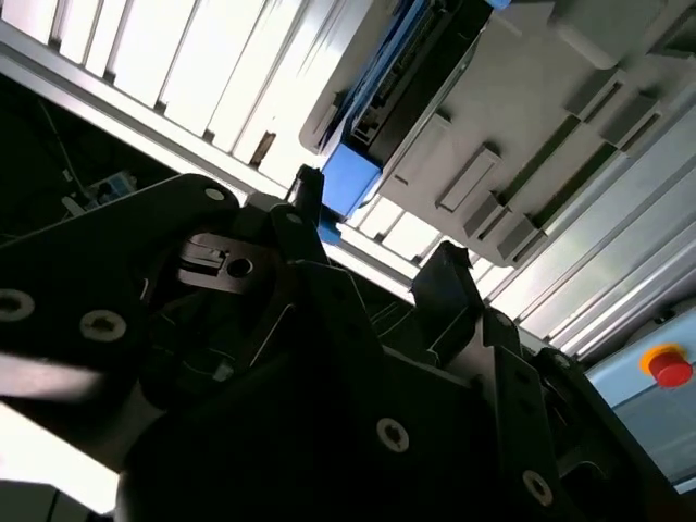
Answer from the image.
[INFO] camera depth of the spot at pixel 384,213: 14 in
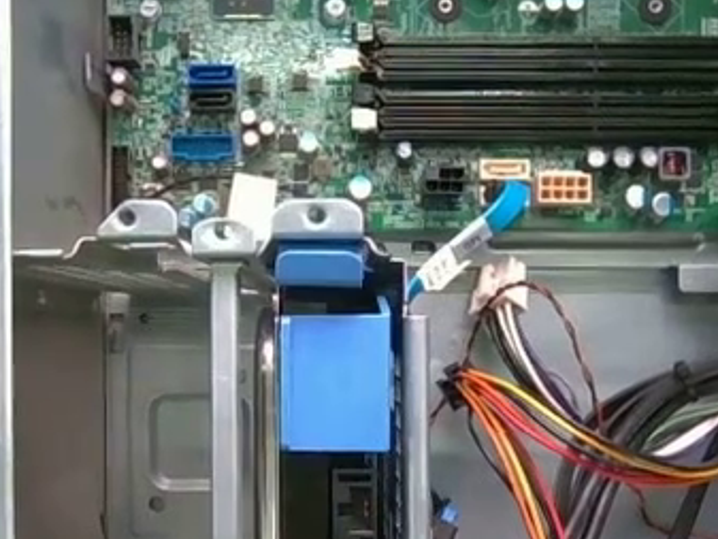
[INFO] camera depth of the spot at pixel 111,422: 12 in
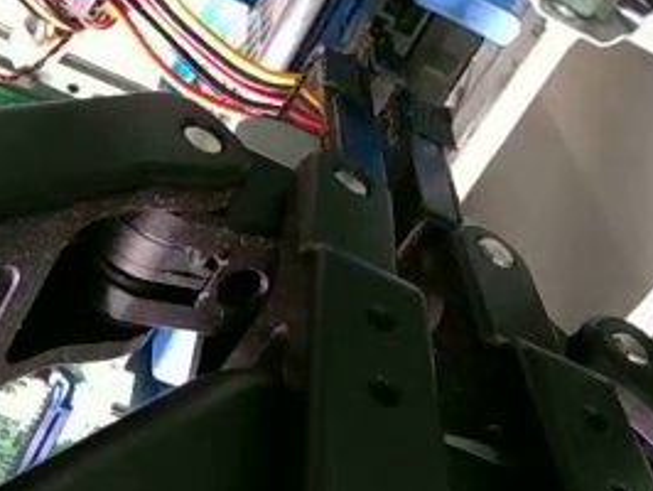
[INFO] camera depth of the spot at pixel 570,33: 6 in
